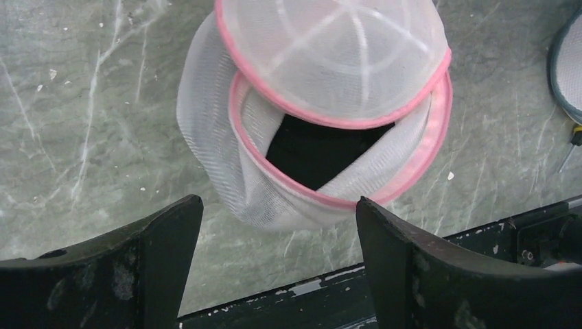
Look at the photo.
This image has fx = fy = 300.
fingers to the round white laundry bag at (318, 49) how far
3.7 inches.

